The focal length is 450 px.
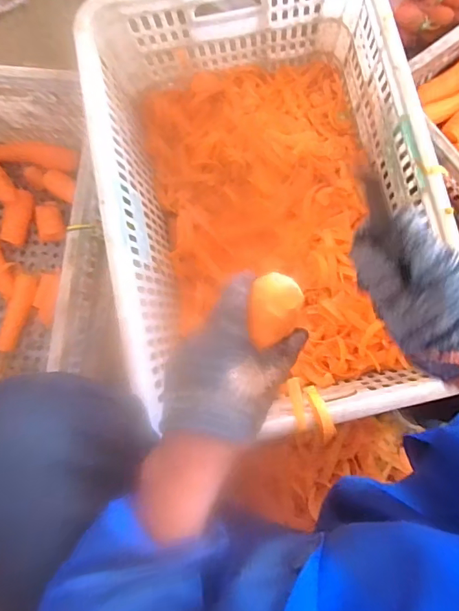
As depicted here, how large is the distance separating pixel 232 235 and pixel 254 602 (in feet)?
2.065

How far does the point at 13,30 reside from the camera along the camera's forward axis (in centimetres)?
95.6

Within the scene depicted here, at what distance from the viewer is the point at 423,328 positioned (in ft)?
1.033

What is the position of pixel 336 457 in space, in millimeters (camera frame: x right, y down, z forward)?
(187, 255, 807)

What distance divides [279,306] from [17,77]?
0.554 m

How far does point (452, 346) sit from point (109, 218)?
42.7cm

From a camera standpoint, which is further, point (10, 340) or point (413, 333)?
point (10, 340)

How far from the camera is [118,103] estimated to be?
680 mm

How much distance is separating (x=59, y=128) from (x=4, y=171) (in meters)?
0.135

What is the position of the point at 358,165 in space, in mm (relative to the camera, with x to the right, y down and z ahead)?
(224, -242, 737)

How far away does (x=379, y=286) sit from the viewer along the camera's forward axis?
0.329 metres

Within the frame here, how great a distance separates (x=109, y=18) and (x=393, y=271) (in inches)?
21.86

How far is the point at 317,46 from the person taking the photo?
76.7cm

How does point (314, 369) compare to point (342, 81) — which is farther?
point (342, 81)

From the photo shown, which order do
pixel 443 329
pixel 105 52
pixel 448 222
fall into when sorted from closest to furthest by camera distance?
pixel 443 329 < pixel 448 222 < pixel 105 52

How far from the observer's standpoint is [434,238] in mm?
307

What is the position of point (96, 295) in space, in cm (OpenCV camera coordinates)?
(-19.8, -2.1, 71.9)

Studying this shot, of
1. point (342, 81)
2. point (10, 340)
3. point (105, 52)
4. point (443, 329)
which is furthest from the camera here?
point (10, 340)

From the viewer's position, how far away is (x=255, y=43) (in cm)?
72.4

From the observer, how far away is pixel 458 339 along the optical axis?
307 millimetres

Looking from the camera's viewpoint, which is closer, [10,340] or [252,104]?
[252,104]

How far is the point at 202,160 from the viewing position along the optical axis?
2.685 feet
